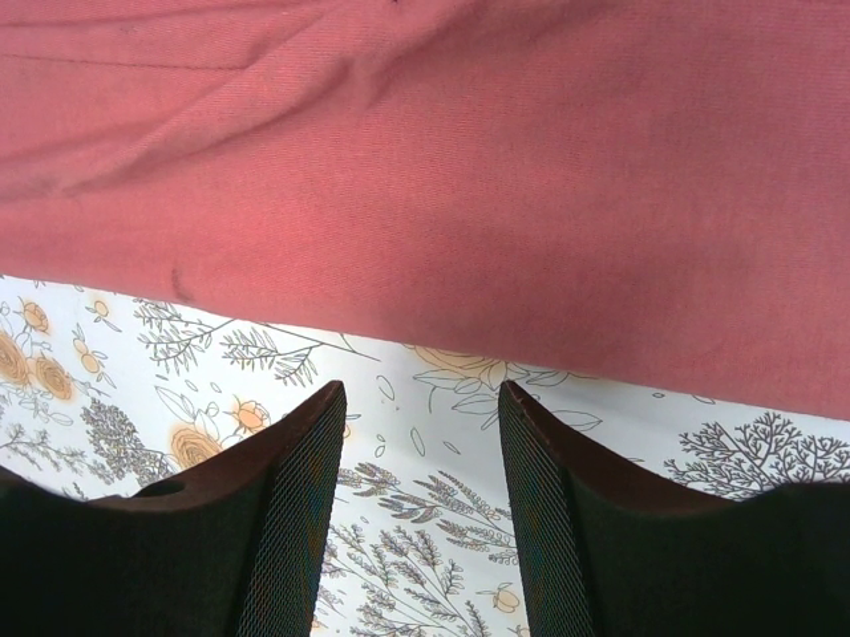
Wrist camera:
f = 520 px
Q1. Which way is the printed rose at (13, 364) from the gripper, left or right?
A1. Left.

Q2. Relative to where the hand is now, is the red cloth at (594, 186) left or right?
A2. Right.

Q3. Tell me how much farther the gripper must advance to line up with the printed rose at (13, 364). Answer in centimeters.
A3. 9.3 centimeters.

